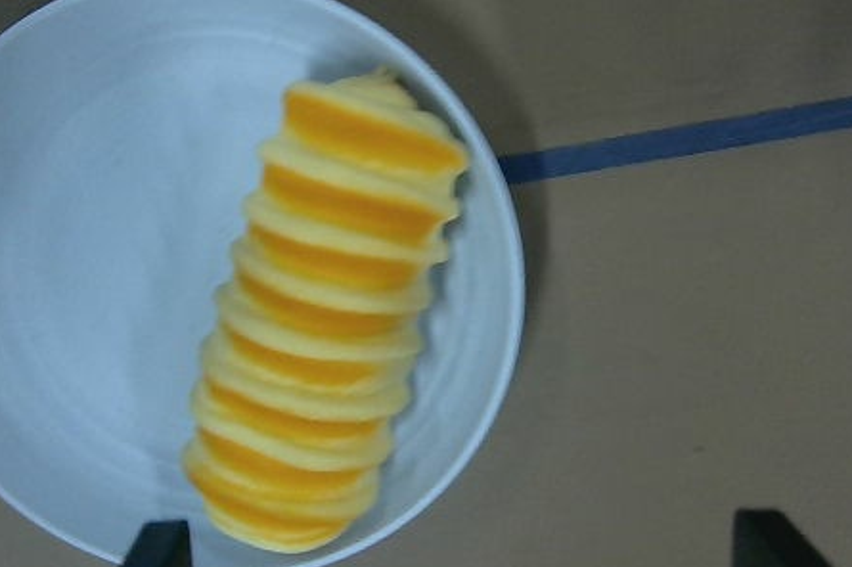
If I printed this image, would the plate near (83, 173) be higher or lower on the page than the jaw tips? higher
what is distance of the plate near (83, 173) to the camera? 11.7 inches
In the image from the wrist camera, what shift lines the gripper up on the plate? 4.5 inches to the left; 2.2 inches up
